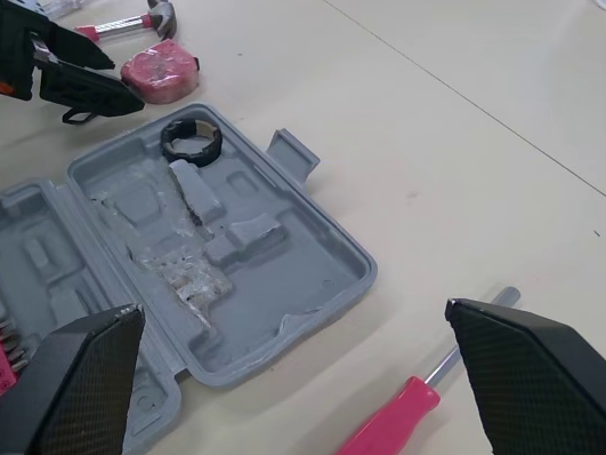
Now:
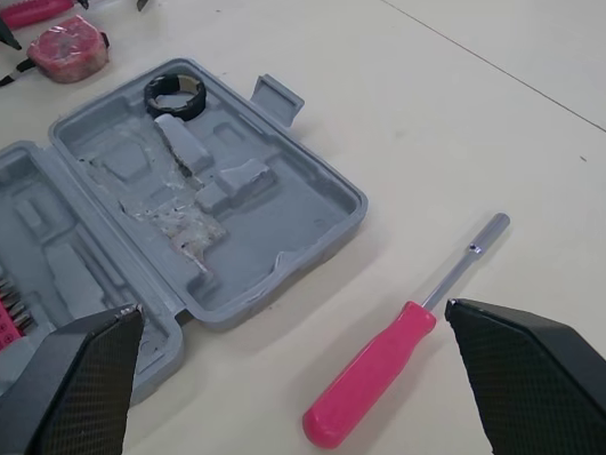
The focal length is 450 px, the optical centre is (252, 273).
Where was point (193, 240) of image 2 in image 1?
[199, 293]
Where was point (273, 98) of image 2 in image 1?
[289, 153]
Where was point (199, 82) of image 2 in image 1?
[216, 129]
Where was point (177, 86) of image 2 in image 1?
[194, 130]
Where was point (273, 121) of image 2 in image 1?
[287, 176]
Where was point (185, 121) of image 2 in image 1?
[199, 168]
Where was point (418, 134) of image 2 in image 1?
[431, 196]
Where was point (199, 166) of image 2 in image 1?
[210, 216]
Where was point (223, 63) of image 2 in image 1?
[241, 108]
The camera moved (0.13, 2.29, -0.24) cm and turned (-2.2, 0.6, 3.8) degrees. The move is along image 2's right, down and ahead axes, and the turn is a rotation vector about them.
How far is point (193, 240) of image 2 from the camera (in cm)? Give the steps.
In image 1: (199, 293)
Lens distortion: small
Corrected for the turn = (199, 293) rotated by (2.2, -0.6, -3.8) degrees = (195, 279)
Disparity in y = 279 - 240 = 39 px
Pixels from centre = 279 - 273 = 6 px
Depth = (focal length * move down - pixels from centre * move ahead) / disparity = (450 * 2.29 - 6 * (-0.24)) / 39 = (1030.5 - (-1.44)) / 39 = 1031.94 / 39 = 26.5 cm
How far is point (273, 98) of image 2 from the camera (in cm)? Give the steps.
In image 1: (289, 153)
Lens distortion: small
Corrected for the turn = (289, 153) rotated by (2.2, -0.6, -3.8) degrees = (276, 132)
Disparity in y = 132 - 98 = 34 px
Pixels from centre = 132 - 273 = -141 px
Depth = (focal length * move down - pixels from centre * move ahead) / disparity = (450 * 2.29 - (-141) * (-0.24)) / 34 = (1030.5 - 33.84) / 34 = 996.66 / 34 = 29.3 cm
